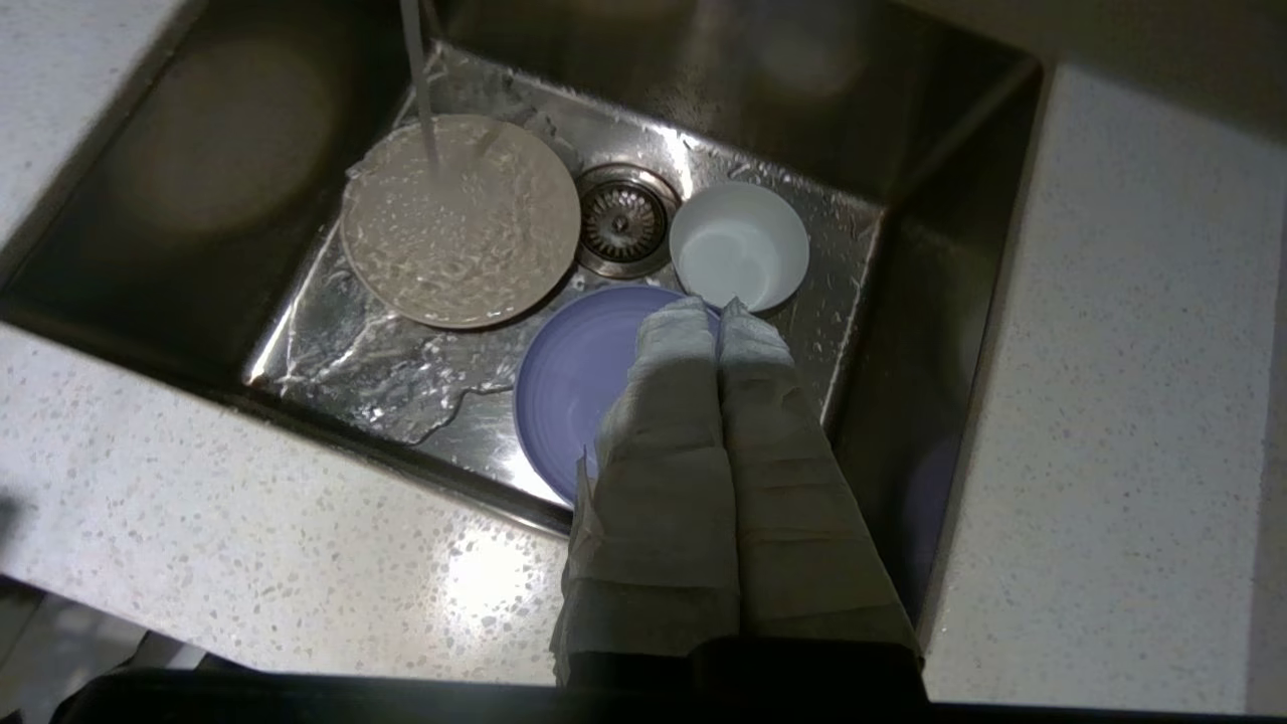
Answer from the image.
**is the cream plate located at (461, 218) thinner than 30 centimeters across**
yes

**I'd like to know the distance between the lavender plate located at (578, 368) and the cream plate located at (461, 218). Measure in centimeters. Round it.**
17

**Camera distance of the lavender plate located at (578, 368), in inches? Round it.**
21

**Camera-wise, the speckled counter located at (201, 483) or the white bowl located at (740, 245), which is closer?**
speckled counter

